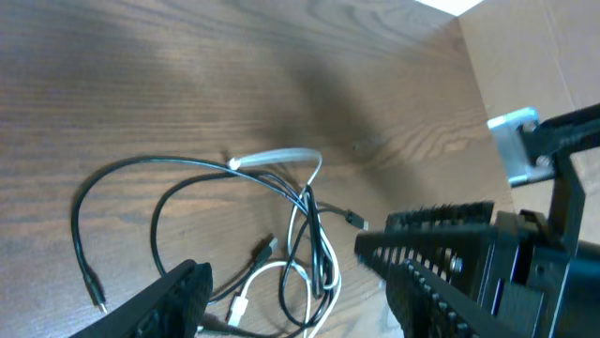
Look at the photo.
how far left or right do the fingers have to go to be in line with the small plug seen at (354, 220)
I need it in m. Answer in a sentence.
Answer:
In the left-right direction, the small plug seen at (354, 220) is displaced from the claw by 0.073 metres right.
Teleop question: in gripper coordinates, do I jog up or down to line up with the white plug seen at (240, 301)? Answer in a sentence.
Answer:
To aim directly at the white plug seen at (240, 301), the end effector must shift, in its own frame, down.
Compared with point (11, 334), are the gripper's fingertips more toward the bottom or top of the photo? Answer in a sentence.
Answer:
The gripper's fingertips are closer to the top edge than point (11, 334).
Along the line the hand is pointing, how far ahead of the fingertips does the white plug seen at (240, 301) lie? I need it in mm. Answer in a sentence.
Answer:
The approach depth from the fingertips to the white plug seen at (240, 301) is about 145 millimetres.
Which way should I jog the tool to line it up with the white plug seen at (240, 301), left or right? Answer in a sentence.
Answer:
In the photo, the white plug seen at (240, 301) is found to the left of the gripper.
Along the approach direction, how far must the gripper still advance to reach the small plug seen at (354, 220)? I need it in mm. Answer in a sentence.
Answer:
Looking down the gripper's axis, the fingertips are behind the small plug seen at (354, 220) by 278 millimetres.
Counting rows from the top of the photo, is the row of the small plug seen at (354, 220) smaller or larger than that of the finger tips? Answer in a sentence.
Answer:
The row number is smaller for the small plug seen at (354, 220).
